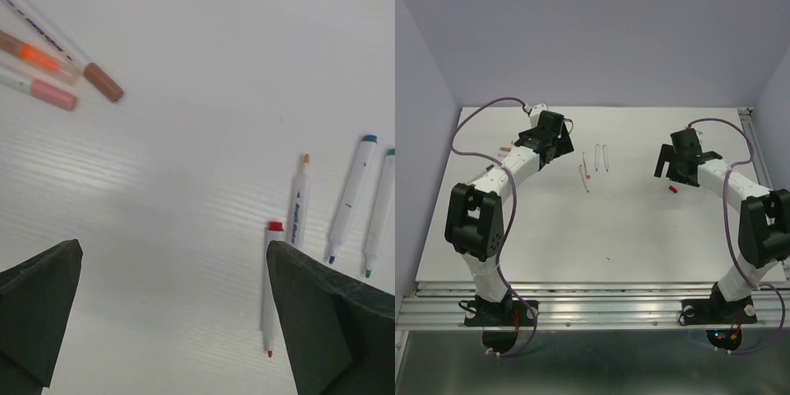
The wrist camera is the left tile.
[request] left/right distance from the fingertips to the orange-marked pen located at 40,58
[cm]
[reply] Left by 9.8cm
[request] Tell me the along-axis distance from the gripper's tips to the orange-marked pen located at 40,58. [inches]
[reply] 6.1in
